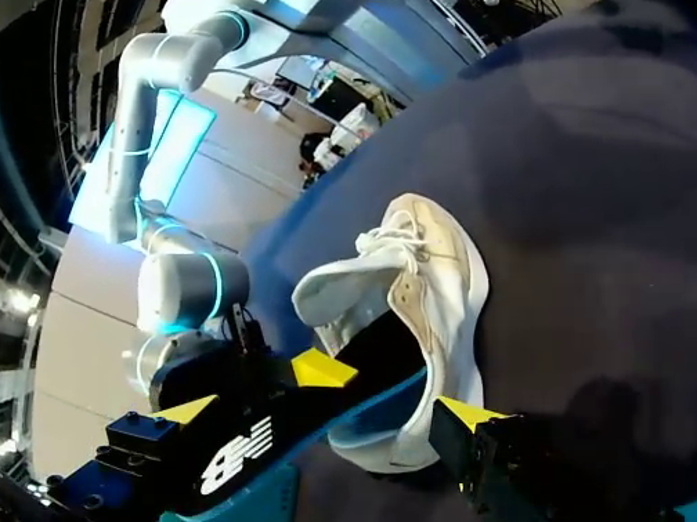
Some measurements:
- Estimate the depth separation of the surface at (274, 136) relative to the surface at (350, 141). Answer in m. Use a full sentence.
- The front-to-back separation from the surface at (350, 141) back to the surface at (274, 136) is 0.54 m.
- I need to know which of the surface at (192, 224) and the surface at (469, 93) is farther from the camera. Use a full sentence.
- Between the surface at (192, 224) and the surface at (469, 93), the more distant from the lens is the surface at (192, 224).
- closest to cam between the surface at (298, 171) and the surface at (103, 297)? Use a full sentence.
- Looking at the surface at (298, 171) and the surface at (103, 297), the camera sits closer to the surface at (103, 297).
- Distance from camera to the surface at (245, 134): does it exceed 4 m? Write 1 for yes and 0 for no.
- 0
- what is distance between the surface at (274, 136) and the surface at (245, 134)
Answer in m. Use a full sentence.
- The Euclidean distance from the surface at (274, 136) to the surface at (245, 134) measures 0.33 m.
